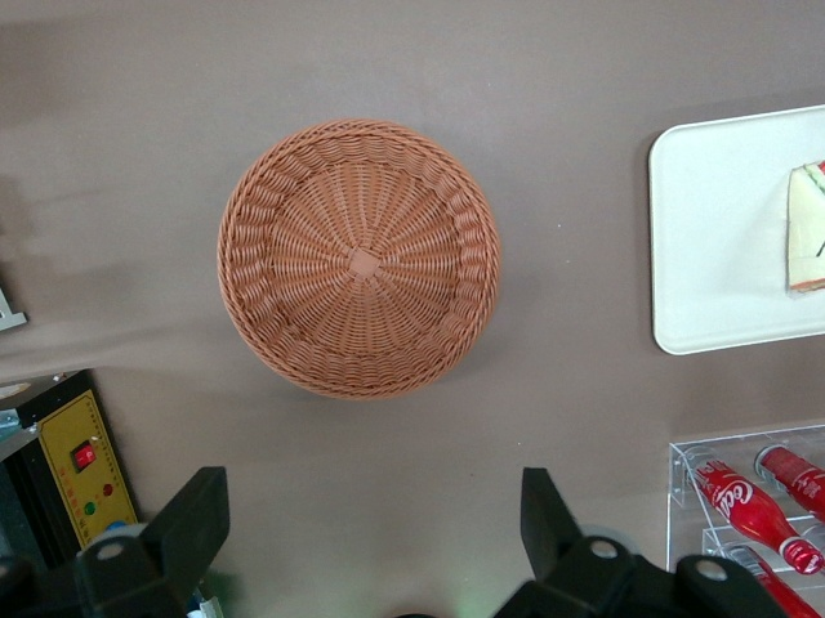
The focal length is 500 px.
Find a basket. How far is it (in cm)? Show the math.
Pixel: (359, 238)
Edges: (218, 259), (499, 259)
Size in the image = 499 - 218 = 281 px
Actual size ~ 28.9 cm
Depth = focal length * actual size / size in the image = 500 * 28.9 / 281 = 51.4 cm
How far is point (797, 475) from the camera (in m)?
0.594
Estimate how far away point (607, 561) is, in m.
0.100
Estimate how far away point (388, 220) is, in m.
0.550
